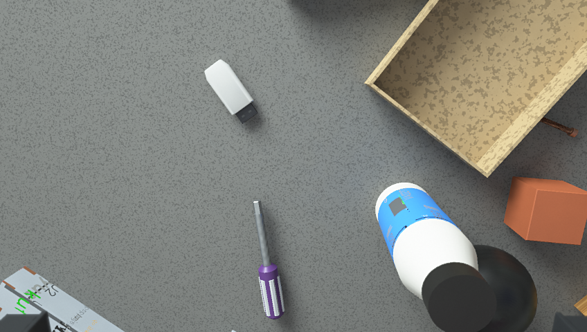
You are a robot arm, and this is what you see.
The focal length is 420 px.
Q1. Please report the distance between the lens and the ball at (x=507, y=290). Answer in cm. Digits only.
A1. 26.2

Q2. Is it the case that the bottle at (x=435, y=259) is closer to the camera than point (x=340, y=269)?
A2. Yes

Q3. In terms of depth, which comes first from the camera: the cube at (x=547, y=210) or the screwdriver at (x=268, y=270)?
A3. cube

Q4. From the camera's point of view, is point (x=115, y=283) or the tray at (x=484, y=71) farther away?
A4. point (x=115, y=283)

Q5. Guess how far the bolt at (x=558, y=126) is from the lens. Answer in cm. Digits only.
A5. 29.3

